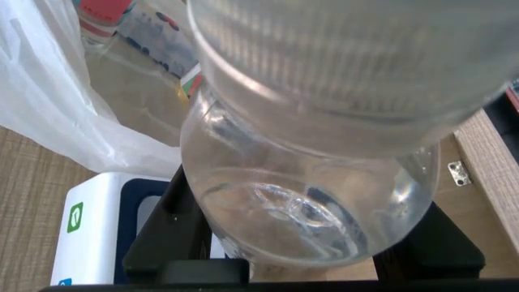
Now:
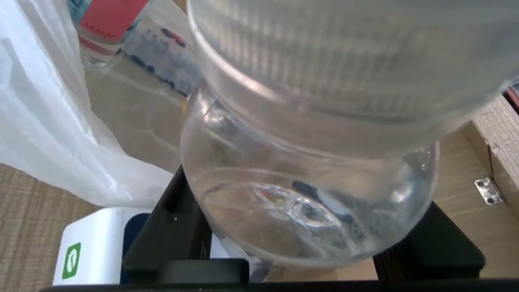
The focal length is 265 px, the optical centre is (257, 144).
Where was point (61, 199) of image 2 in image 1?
[64, 166]
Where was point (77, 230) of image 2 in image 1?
[79, 193]
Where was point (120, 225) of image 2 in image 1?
[117, 187]
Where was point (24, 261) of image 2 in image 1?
[34, 218]
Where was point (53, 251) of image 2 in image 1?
[59, 211]
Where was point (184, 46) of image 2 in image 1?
[178, 30]
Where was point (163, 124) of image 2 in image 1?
[157, 103]
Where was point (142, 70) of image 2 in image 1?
[137, 52]
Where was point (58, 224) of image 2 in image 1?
[62, 188]
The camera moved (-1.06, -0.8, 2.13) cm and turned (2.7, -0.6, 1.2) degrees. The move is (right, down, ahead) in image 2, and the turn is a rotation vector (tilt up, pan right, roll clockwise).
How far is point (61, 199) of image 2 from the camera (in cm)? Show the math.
Same point in image 1: (64, 166)
Lens distortion: small
Without the rotation = (64, 166) rotated by (-2.7, 0.6, -1.2) degrees = (68, 182)
Parallax in y = 182 - 199 = -17 px
Pixels from centre = 182 - 144 = 38 px
Depth = (focal length · move down - pixels from centre · move ahead) / parallax = (265 · (-0.8) - 38 · 2.13) / (-17) = (-212 - 80.94) / (-17) = -292.94 / (-17) = 17.2 cm
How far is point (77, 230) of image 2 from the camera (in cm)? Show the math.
Same point in image 1: (79, 193)
Lens distortion: small
Without the rotation = (79, 193) rotated by (-2.7, 0.6, -1.2) degrees = (82, 209)
Parallax in y = 209 - 230 = -21 px
Pixels from centre = 209 - 144 = 65 px
Depth = (focal length · move down - pixels from centre · move ahead) / parallax = (265 · (-0.8) - 65 · 2.13) / (-21) = (-212 - 138.45) / (-21) = -350.45 / (-21) = 16.7 cm
